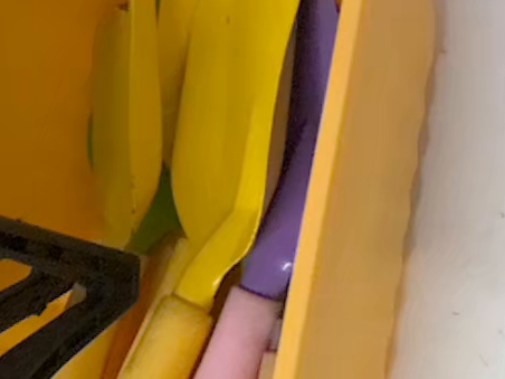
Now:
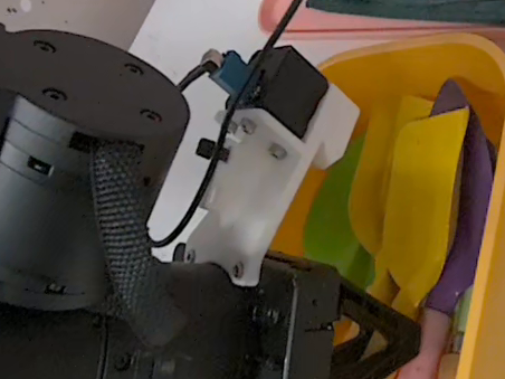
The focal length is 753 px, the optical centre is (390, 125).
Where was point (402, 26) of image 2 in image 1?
out of view
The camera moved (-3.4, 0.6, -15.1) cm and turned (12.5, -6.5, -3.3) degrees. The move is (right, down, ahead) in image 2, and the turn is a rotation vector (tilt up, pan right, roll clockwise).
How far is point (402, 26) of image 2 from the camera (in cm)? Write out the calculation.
In image 1: out of view, so can't triangulate
Depth by eye: about 50.7 cm
